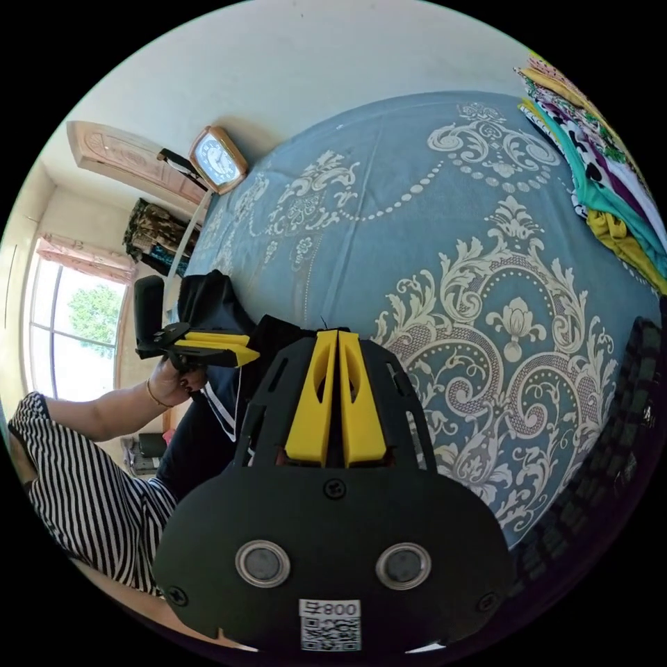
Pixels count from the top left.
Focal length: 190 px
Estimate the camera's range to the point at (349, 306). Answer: 10.2 inches.
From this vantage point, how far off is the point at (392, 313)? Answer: 8.8 inches.
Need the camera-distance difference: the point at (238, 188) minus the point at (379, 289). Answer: 19.6 inches.
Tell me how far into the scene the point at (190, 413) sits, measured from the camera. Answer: 18.2 inches.
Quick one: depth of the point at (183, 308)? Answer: 24.1 inches.
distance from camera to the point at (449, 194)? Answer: 7.7 inches.
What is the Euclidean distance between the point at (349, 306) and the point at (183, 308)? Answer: 27.3 inches.
